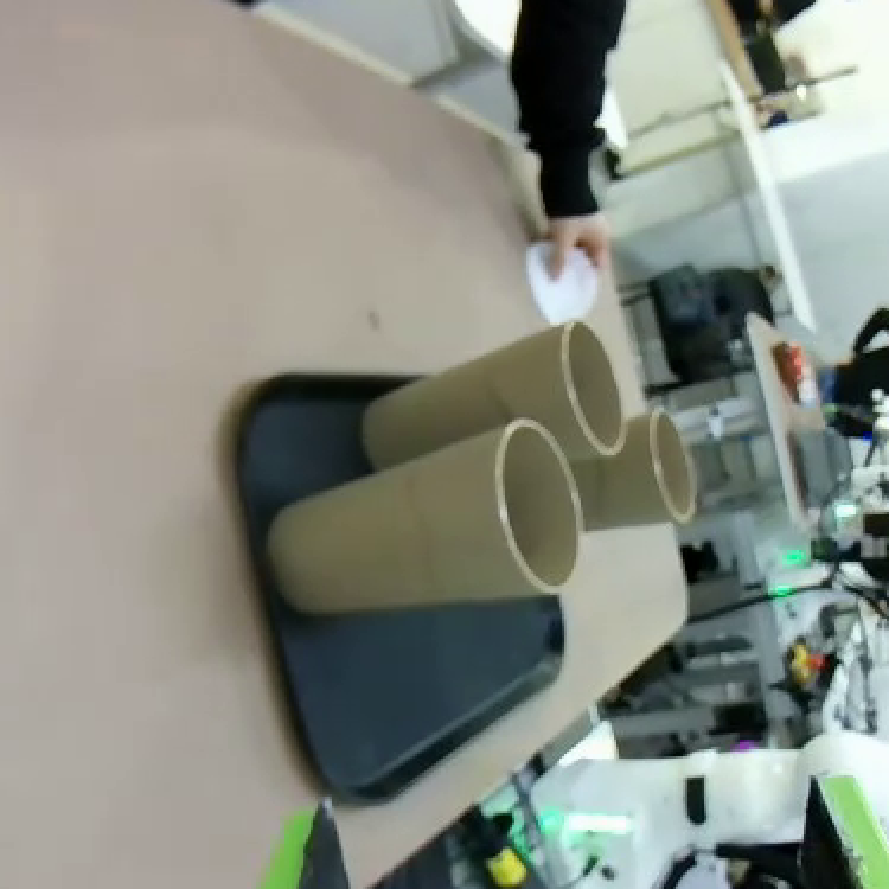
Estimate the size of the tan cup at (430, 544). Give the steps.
Physical size ≈ 16.7 cm
Edge pixels: (287, 598), (574, 492)
Apparent size = √((574 − 287)² + (598 − 492)²) = 306 px
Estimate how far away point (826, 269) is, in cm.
471.9
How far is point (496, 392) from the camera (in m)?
0.515
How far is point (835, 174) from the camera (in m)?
3.589
